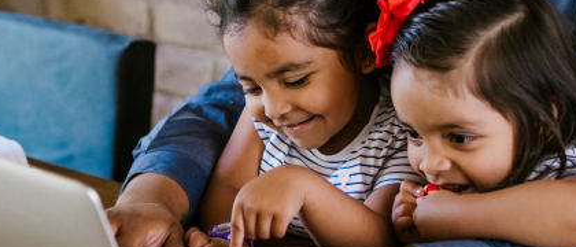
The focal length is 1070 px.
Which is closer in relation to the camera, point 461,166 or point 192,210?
point 461,166

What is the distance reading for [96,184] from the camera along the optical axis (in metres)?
1.40

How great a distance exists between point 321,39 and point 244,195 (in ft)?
0.88

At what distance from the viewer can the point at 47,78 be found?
1.75m

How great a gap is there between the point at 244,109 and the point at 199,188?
0.16 meters

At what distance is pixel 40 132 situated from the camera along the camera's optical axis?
1771 mm

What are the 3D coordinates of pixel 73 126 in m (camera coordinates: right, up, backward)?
(-0.35, -0.01, -1.72)

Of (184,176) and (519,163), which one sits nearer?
(519,163)

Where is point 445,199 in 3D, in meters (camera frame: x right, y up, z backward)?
(0.15, -0.07, -1.06)

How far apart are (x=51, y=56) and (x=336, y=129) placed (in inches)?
24.6

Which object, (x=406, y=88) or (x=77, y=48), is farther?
(x=77, y=48)

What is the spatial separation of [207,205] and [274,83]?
0.21 m

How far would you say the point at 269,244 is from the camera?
121cm

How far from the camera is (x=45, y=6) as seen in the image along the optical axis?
3105mm

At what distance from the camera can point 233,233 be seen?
3.46 feet

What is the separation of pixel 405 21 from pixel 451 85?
102 millimetres

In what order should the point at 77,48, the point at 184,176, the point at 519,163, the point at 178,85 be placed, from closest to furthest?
the point at 519,163
the point at 184,176
the point at 77,48
the point at 178,85

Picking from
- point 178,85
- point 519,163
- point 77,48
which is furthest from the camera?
point 178,85

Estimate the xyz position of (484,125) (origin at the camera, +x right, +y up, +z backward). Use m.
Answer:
(0.20, 0.00, -1.08)

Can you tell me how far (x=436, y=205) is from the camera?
3.48 ft

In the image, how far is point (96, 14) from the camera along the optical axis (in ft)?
9.83

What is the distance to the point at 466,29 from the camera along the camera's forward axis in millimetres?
1084

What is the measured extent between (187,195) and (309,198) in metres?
0.29
